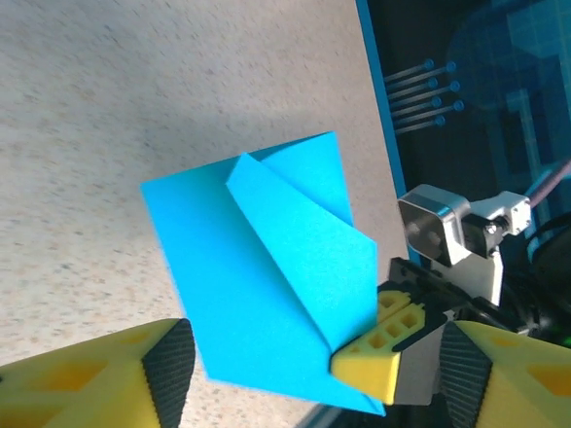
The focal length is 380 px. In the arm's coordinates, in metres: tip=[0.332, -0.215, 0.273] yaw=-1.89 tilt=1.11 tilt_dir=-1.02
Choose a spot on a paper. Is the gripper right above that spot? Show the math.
Paper: pixel (264, 269)
Going straight down, the gripper lands at: (6, 317)
Gap right in the image ≈ 0.052 m
Gap up in the image ≈ 0.025 m
Image right, in the arm's axes = (cos(yaw), sin(yaw)) = (cos(-1.89), sin(-1.89)) = (-0.314, -0.949)
Image up, in the arm's axes = (-sin(yaw), cos(yaw)) = (0.949, -0.314)
Move = gap right * image right + gap up * image up = 0.052 * (-0.314, -0.949) + 0.025 * (0.949, -0.314) = (0.007, -0.057) m
Target = tip + move = (0.332, -0.215) + (0.007, -0.057) = (0.339, -0.272) m
Length of the move = sqrt(0.007^2 + (-0.057)^2) = 0.057 m
Lined up (within 0.02 m)? 0.057 >= 0.02, so no
